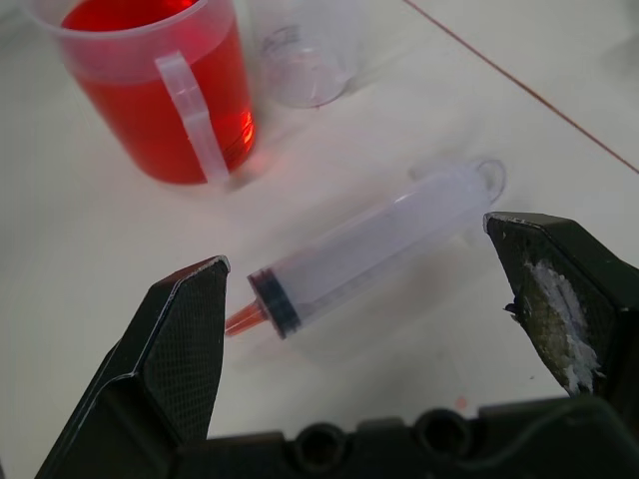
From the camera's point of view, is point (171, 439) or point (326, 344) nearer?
point (171, 439)

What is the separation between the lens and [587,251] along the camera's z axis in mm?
68

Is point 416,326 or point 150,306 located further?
point 416,326

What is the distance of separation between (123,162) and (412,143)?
0.172 metres

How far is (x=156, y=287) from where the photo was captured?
0.076m

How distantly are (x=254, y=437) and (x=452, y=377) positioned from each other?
0.152 meters

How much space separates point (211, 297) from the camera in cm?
8.9

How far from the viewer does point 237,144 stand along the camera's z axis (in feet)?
0.749

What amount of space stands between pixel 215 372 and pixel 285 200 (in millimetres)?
146

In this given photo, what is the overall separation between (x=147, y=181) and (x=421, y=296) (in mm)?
160

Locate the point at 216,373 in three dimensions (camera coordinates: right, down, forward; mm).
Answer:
(-21, 29, 84)

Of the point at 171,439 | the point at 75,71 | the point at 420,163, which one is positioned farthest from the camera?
the point at 420,163

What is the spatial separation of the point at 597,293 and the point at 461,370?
136 mm

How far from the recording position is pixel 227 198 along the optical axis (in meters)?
0.219

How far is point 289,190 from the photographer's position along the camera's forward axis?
22.5 centimetres

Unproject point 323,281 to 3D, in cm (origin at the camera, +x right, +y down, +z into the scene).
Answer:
(0.4, 2.1, 19.3)

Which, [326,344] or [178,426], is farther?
[326,344]

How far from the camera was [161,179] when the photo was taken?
0.227 metres

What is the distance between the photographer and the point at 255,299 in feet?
0.613

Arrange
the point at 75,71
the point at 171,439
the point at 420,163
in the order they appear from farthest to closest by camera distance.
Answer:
the point at 420,163
the point at 75,71
the point at 171,439

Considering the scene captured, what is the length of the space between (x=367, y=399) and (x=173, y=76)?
162mm

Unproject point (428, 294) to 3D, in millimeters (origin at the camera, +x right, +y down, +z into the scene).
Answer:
(56, 28, 195)

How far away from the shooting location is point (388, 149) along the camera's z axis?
244 millimetres
